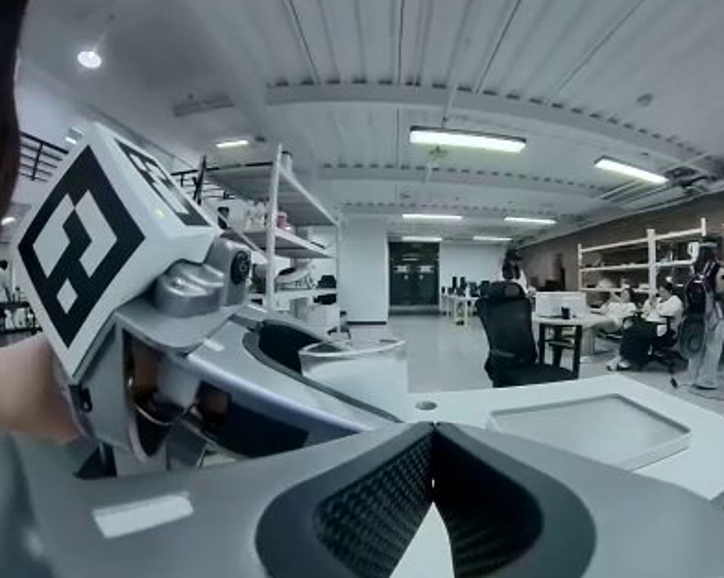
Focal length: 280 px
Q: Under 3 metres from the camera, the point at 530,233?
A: no
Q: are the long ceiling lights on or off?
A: the long ceiling lights are on.
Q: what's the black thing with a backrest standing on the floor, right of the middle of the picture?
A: it's a black office chair.
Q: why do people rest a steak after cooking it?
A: so it keeps more of its juices
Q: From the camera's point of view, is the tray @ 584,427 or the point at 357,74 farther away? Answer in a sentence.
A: The point at 357,74 is more distant.
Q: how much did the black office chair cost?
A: i can't tell what the chair cost from a photo.
